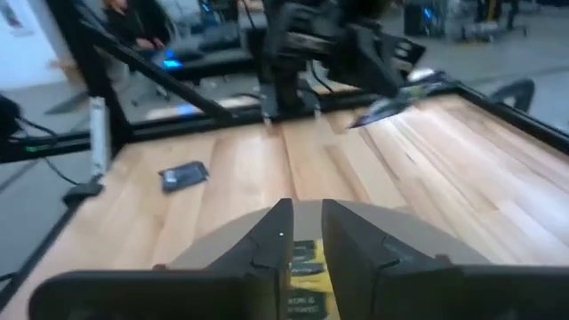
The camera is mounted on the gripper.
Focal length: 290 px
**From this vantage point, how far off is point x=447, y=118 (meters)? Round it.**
0.54 meters

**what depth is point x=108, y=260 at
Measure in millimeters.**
347 millimeters

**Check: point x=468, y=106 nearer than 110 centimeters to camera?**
yes

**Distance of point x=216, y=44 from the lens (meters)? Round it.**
0.98 meters

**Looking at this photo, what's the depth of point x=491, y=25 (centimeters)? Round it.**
380 centimeters

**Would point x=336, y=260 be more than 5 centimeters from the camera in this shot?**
yes

